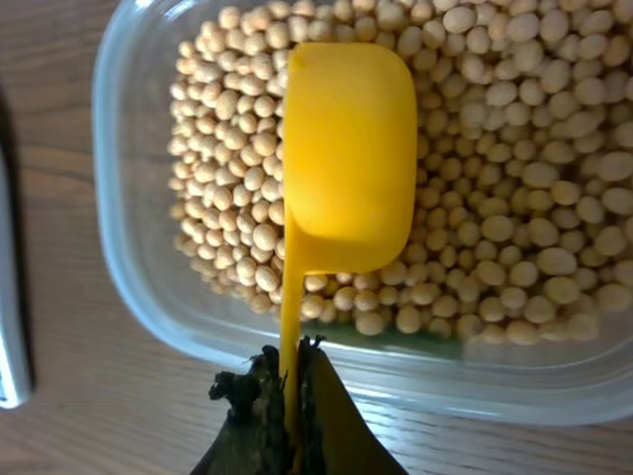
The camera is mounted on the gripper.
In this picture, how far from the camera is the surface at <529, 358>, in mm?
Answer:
110
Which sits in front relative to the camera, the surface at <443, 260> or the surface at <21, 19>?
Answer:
surface at <443, 260>
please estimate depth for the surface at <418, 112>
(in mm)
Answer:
119
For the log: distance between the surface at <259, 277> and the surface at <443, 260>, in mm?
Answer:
54
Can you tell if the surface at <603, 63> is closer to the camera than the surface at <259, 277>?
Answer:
Yep.
